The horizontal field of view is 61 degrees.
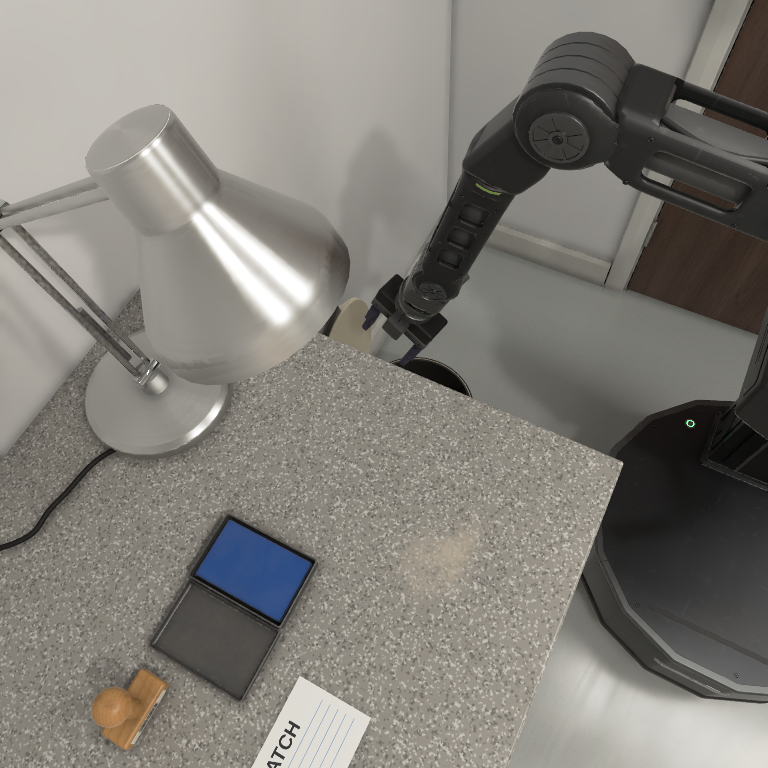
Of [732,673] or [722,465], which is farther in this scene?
[722,465]

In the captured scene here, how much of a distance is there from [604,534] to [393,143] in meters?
0.918

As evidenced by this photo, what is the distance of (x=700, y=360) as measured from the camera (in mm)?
1748

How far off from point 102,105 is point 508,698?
0.708 metres

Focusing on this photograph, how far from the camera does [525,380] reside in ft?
5.762

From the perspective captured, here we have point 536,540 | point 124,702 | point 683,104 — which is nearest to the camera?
point 124,702

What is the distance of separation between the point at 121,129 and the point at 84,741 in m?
0.554

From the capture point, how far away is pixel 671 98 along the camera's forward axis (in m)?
0.566

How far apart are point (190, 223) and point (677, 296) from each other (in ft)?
5.608

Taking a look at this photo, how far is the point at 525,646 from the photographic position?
2.022 feet

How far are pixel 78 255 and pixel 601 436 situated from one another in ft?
4.343

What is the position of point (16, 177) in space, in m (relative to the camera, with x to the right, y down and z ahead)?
(-0.349, -0.196, 0.625)

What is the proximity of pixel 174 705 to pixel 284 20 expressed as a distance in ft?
2.786

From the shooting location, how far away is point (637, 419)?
5.524 ft

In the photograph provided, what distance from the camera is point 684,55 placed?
4.085 feet

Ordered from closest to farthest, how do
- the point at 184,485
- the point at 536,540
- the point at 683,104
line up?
the point at 536,540
the point at 184,485
the point at 683,104

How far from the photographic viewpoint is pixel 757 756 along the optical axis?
52.45 inches

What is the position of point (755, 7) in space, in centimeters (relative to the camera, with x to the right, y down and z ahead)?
(63.6, -64.4, 112.4)

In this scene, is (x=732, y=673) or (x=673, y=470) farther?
(x=673, y=470)

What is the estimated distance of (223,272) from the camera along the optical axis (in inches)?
13.67

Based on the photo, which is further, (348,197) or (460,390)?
(460,390)

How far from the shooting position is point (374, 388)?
75.2 centimetres

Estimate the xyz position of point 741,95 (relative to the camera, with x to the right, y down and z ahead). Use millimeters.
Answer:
(685, -552, 1258)
